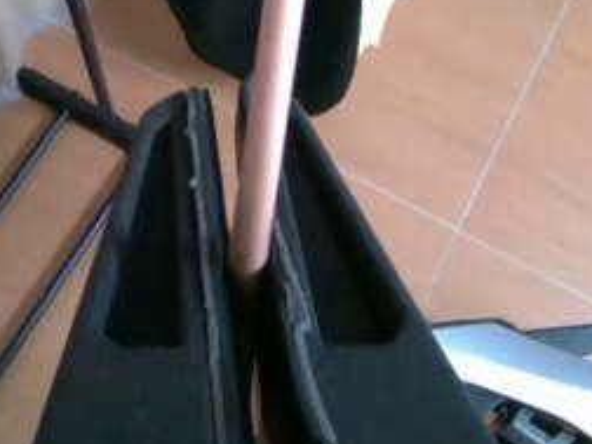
The estimated depth of pixel column 588, row 45 from the camera is 149 cm.
The estimated depth of pixel column 424, row 15 from the camera is 150 cm.
The estimated depth of pixel column 485, row 205 from the camera is 137 cm.
The estimated depth of pixel column 550, row 231 from the camera is 136 cm.
The estimated depth of pixel column 499, row 219 from the camera is 136 cm.
The estimated depth of pixel column 19, row 229 from the camera is 126 cm.
As the crow flies, pixel column 424, row 15 to pixel column 529, row 233 is 46 cm.
